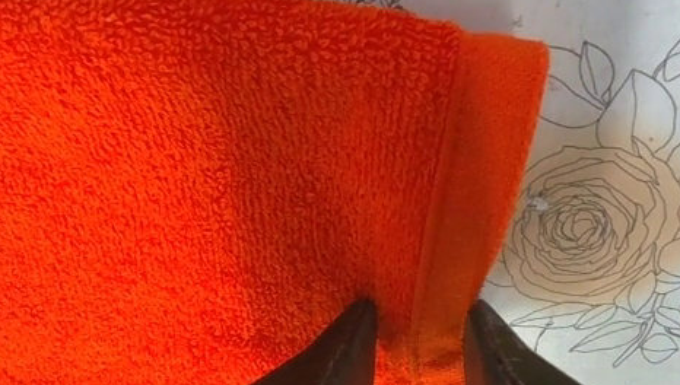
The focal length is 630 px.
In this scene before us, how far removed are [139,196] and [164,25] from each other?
0.039 m

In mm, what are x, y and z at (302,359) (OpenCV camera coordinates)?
(-6, 27, 103)

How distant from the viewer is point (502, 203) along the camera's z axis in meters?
0.125

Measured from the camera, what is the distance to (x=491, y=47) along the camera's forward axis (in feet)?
0.362

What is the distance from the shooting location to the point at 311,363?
0.330ft

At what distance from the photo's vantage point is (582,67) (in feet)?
0.380

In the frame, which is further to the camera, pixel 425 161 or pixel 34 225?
pixel 34 225

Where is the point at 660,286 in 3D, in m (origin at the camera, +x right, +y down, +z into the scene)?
(0.074, 0.022, 0.137)

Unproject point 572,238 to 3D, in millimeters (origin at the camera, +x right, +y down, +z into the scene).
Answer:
(51, 10, 134)

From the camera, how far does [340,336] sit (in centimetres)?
11.4

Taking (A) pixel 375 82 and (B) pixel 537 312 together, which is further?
(B) pixel 537 312

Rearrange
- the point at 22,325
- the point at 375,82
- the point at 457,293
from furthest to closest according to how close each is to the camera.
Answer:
the point at 22,325, the point at 457,293, the point at 375,82

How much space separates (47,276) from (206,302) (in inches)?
1.49

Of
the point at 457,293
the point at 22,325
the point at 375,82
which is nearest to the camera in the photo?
the point at 375,82

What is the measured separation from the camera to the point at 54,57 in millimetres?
124

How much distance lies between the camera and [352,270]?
5.44 inches

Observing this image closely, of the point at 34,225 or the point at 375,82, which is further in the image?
the point at 34,225

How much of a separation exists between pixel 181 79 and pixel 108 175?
0.097 ft

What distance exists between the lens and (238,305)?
150 millimetres

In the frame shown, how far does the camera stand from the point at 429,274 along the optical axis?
0.134m

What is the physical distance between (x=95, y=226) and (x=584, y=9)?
4.35 inches

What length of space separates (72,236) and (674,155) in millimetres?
131
